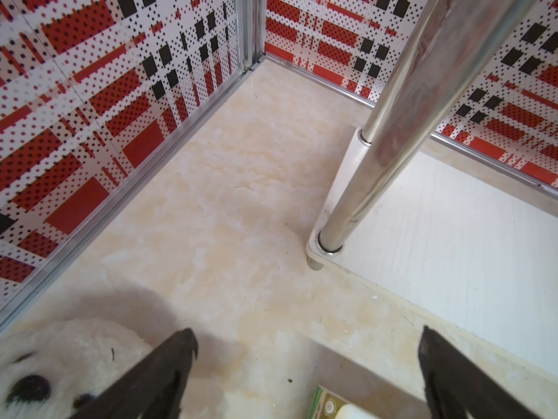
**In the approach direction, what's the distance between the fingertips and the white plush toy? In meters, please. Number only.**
0.025

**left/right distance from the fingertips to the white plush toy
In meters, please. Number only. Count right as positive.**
-0.165

